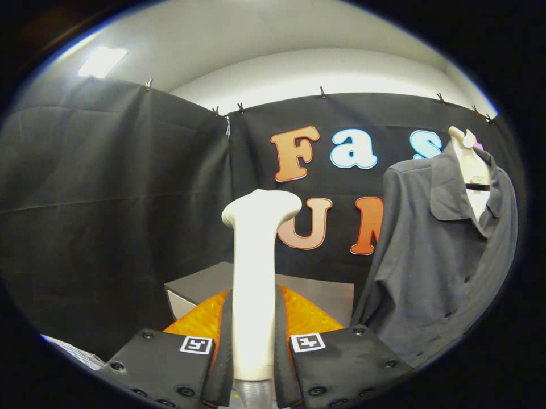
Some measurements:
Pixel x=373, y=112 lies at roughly 92 cm from the camera.
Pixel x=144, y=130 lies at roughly 68 cm from the camera.
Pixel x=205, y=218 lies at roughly 110 cm from the camera.
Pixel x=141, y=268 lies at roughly 65 cm from the camera.
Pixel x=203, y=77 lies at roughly 173 cm from the camera.
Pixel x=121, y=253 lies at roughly 56 cm from the camera.
